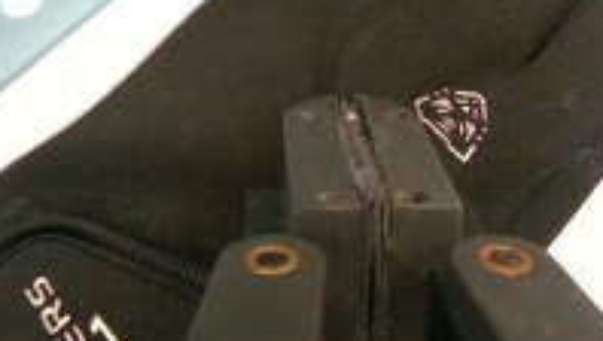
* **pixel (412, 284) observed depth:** 0.08 metres
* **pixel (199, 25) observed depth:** 0.16 metres
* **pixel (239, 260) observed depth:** 0.07 metres
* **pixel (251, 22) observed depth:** 0.16 metres
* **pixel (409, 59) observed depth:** 0.15 metres
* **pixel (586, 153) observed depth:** 0.13 metres
